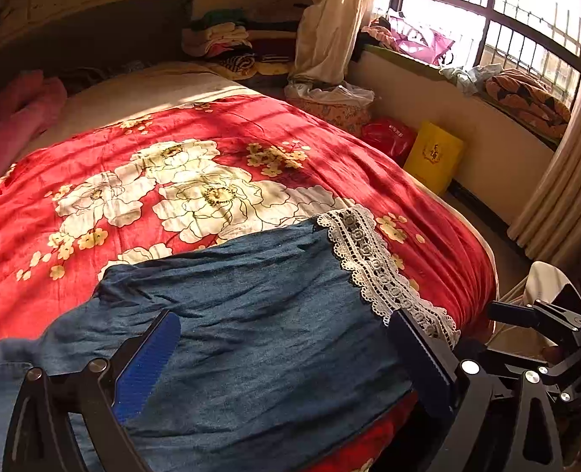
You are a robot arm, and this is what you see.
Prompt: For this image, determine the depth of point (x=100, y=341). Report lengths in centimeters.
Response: 16.2 cm.

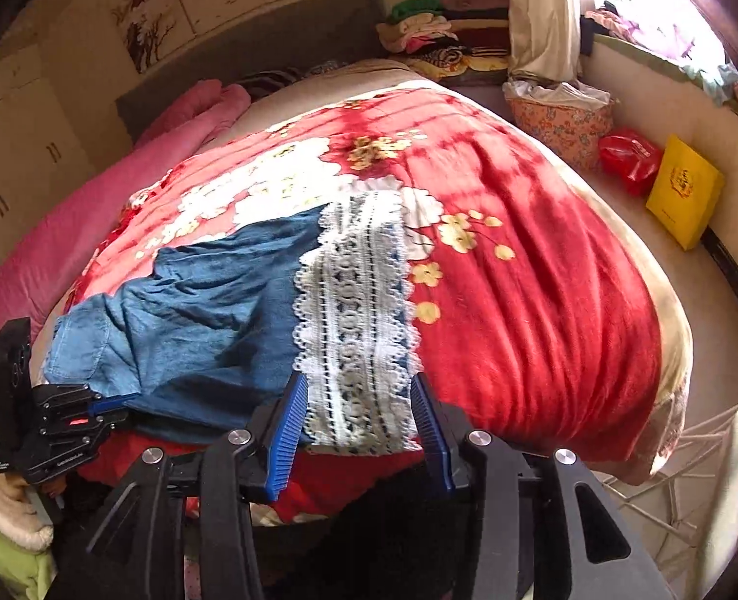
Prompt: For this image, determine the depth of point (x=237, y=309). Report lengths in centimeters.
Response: 23.3 cm.

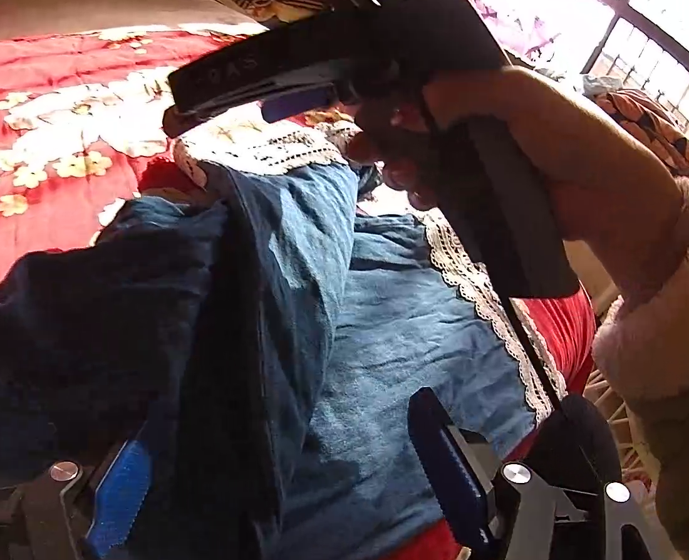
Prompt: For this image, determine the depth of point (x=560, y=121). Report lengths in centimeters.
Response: 11.8 cm.

